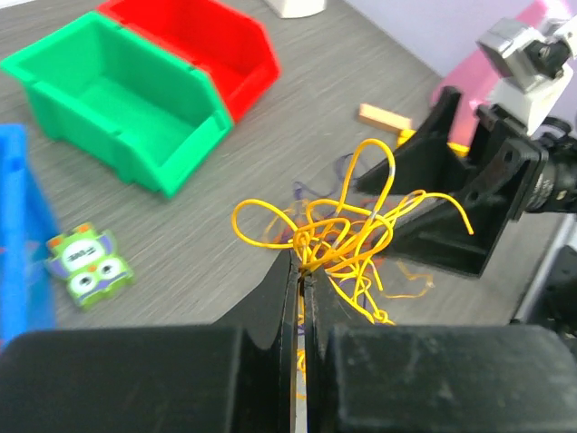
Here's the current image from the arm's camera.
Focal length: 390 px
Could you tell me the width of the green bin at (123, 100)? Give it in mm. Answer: I'd put it at 130 mm.
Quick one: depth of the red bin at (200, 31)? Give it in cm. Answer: Its depth is about 51 cm.
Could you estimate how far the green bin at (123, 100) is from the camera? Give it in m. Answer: Close to 0.46 m.
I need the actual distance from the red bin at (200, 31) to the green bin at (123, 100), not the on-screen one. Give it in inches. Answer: That's roughly 6 in.
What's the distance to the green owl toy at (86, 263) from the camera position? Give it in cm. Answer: It's roughly 34 cm from the lens.
